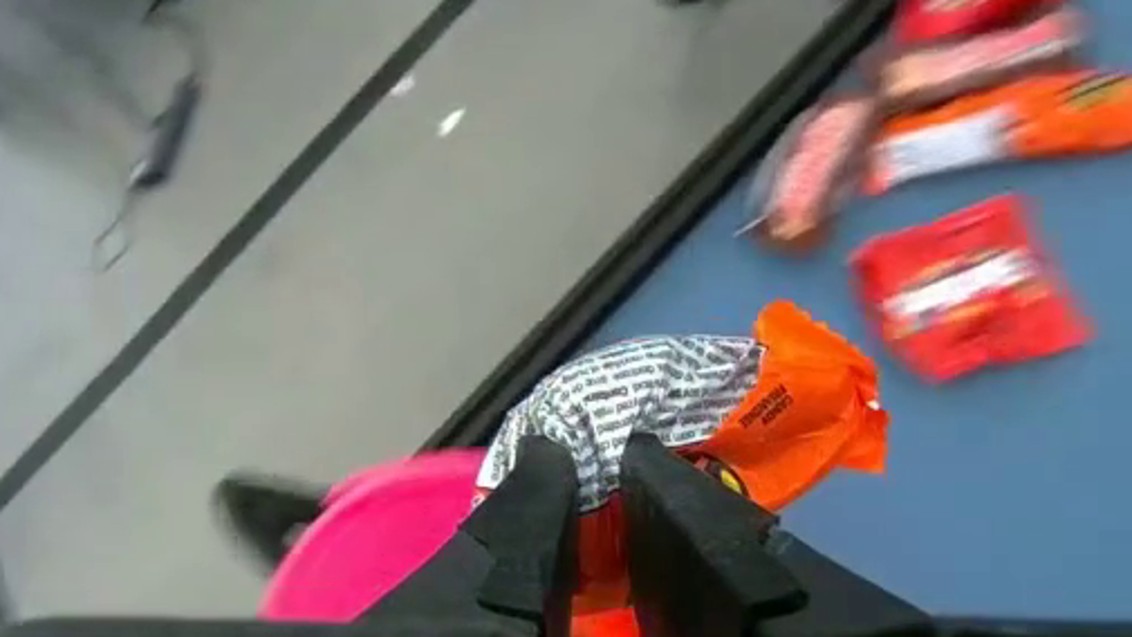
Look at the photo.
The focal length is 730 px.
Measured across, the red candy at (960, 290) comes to 3.1 inches.
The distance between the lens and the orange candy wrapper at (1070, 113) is 12.4 inches.
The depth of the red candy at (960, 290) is 12.4 inches.
